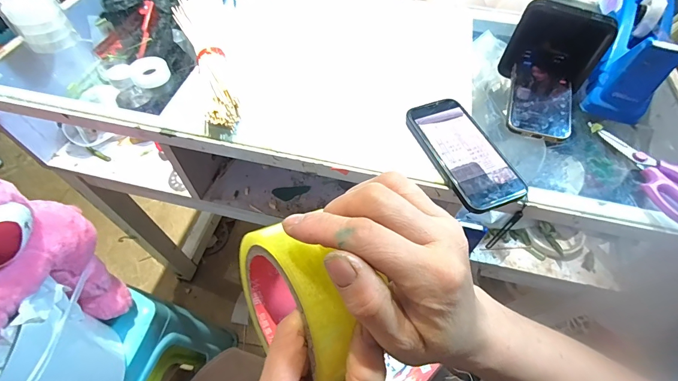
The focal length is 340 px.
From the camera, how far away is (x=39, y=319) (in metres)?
0.397

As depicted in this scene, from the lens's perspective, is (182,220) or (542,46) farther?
(182,220)

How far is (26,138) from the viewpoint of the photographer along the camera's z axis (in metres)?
0.553

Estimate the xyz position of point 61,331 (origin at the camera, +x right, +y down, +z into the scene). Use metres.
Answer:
(-0.363, 0.184, 0.440)

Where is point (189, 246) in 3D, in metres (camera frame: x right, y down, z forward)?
(-0.487, 0.180, 1.093)

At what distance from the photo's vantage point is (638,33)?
17.34 inches

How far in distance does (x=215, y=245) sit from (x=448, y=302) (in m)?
1.100

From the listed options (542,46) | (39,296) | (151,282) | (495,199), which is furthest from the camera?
(151,282)

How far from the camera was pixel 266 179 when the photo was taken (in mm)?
586

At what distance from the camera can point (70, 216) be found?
480 millimetres

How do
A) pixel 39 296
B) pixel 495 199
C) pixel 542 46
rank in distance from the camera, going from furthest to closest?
pixel 542 46 → pixel 39 296 → pixel 495 199

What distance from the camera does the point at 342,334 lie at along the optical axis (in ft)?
0.557

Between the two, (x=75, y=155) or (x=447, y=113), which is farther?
(x=75, y=155)

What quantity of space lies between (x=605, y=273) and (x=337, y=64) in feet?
1.696

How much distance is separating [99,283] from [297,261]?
512mm

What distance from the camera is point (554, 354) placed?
22.0cm

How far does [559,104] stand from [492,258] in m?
0.234

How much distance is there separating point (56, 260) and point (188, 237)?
716 millimetres

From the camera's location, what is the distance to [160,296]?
1.025 m

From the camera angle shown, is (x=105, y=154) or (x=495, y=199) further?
(x=105, y=154)

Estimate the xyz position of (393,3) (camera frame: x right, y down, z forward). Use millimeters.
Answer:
(98, -340, 602)

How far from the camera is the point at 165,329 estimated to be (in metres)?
0.652

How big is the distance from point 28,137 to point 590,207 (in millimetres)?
827
